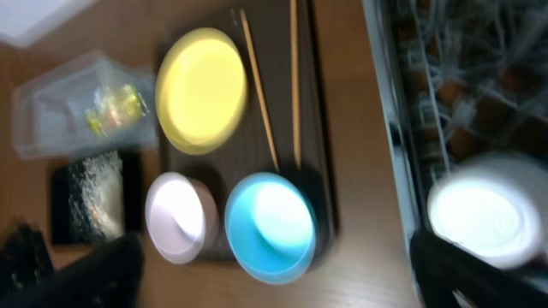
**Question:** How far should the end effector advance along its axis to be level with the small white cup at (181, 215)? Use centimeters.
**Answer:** 30.0

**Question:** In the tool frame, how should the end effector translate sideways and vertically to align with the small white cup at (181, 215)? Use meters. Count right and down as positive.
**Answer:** (-0.150, 0.212)

